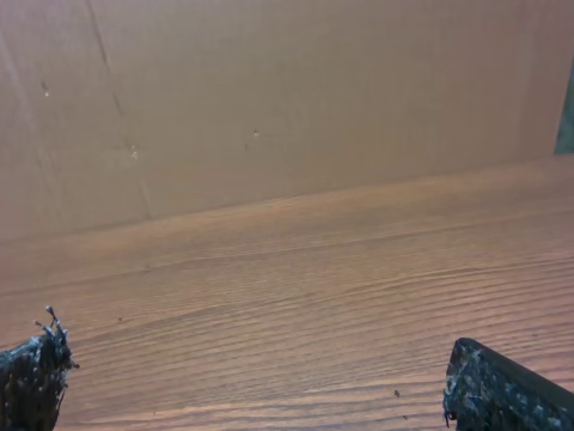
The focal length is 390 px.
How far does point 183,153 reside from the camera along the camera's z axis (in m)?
0.591

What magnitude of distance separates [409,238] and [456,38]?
0.985 ft

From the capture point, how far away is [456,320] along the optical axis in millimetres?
347

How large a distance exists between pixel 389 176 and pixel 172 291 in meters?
0.383

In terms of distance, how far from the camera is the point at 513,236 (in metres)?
0.453

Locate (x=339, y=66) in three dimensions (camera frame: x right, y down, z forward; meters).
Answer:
(0.073, -0.212, 0.558)

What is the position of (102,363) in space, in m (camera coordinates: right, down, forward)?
(-0.172, 0.137, 0.349)

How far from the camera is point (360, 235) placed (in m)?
0.498

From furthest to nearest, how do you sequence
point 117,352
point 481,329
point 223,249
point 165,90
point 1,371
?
point 165,90 → point 223,249 → point 117,352 → point 481,329 → point 1,371

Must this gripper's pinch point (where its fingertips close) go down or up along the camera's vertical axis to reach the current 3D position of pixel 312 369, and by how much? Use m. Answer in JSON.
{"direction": "down", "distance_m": 0.090}

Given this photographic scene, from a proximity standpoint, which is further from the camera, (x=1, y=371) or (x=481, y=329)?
(x=481, y=329)

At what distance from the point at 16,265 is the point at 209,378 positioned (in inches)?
16.16

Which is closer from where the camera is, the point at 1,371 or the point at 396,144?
the point at 1,371

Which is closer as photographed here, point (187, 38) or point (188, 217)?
point (187, 38)

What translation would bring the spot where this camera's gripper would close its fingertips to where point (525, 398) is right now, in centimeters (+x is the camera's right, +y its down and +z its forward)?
(4.9, -0.2, -2.3)

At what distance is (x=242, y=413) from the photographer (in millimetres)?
287

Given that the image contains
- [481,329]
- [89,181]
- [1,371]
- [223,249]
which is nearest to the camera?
[1,371]

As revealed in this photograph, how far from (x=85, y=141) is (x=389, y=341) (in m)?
0.508

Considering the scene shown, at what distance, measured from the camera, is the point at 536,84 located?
593 millimetres

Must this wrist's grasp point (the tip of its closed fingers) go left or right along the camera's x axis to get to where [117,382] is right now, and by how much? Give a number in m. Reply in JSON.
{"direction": "left", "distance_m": 0.140}

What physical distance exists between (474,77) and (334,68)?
0.676 ft

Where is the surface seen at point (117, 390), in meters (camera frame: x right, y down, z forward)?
(-0.143, 0.148, 0.318)

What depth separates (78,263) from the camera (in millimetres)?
525

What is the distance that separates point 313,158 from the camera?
0.611 m

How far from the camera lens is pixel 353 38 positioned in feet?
1.786

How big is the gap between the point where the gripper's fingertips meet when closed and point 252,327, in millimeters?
285

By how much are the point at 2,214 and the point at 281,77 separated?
50.3 centimetres
